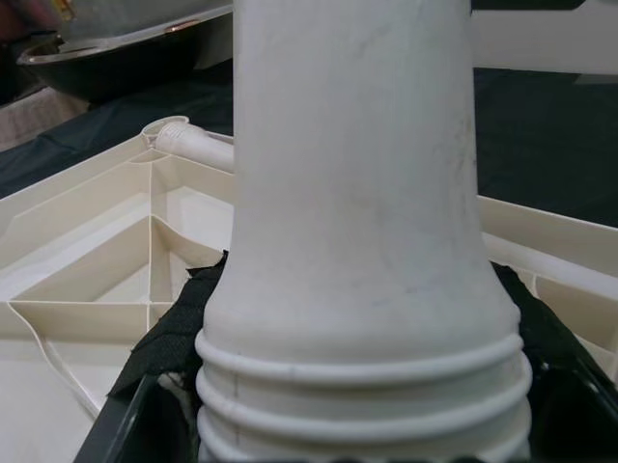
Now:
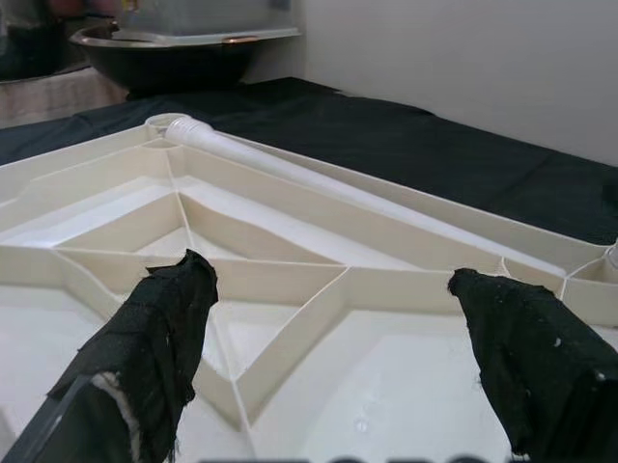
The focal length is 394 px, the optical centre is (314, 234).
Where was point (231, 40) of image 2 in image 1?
[172, 29]
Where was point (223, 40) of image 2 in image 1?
[165, 31]
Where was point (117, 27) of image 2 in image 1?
[62, 40]
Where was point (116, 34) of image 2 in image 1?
[62, 47]
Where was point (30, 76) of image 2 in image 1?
out of view
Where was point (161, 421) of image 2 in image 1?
on the gripper
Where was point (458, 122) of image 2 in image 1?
hidden
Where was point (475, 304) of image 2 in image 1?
on the gripper
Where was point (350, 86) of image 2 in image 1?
hidden
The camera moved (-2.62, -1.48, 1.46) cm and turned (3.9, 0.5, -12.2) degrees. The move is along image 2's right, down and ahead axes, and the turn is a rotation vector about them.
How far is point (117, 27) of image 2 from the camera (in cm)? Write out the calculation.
In image 1: (62, 40)
Lens distortion: small
With the camera's turn undone = (62, 40) rotated by (-3.9, -0.5, 12.2) degrees = (109, 24)
Shift in x = 109 - 117 = -8 px, too small to triangulate
Estimated depth ≈ 75.7 cm
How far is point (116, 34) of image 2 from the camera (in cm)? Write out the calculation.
In image 1: (62, 47)
Lens distortion: small
With the camera's turn undone = (62, 47) rotated by (-3.9, -0.5, 12.2) degrees = (107, 31)
Shift in x = 107 - 116 = -9 px, too small to triangulate
Estimated depth ≈ 74.2 cm
